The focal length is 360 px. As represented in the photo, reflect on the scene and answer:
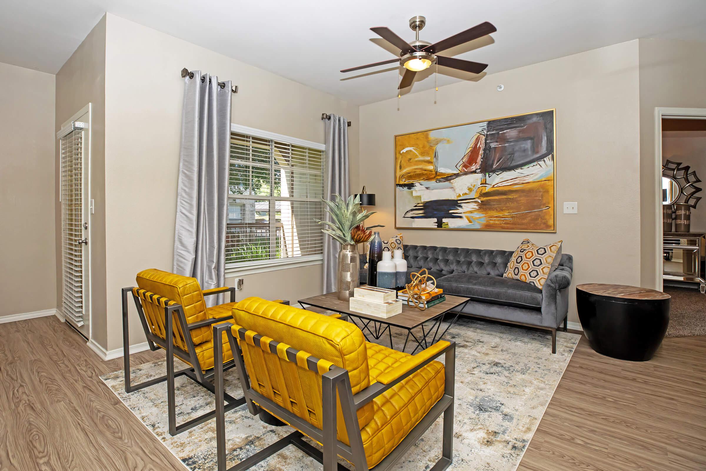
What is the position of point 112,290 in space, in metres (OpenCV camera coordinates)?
(-2.03, 0.47, 3.05)

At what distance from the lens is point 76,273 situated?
3.59m

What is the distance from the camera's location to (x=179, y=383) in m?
2.59

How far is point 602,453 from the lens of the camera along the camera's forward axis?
5.93 feet

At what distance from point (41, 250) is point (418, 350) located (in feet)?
14.7

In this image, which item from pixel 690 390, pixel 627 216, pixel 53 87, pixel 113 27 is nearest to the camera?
pixel 690 390

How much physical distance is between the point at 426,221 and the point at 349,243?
92.3 inches

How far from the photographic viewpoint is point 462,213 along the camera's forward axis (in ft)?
15.0

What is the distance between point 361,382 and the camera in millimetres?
1193

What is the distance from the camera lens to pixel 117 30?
3.02 meters

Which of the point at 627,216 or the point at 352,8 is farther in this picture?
the point at 627,216

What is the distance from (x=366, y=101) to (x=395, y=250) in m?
3.25

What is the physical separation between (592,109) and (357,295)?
10.5 feet

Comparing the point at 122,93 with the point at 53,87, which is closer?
the point at 122,93

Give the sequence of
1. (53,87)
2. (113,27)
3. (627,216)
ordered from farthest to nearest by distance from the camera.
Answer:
1. (53,87)
2. (627,216)
3. (113,27)

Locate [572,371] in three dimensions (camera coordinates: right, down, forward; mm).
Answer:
(1691, 1043, 2775)

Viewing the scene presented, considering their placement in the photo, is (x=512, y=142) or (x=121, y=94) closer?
(x=121, y=94)

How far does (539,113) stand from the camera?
4.01 meters

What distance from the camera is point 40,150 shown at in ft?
13.8

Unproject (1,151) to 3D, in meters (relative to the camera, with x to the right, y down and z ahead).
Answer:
(-3.86, -0.93, 3.96)

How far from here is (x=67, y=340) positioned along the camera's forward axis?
11.4ft

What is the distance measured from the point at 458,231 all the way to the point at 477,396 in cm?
258

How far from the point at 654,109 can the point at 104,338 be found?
5.54 metres
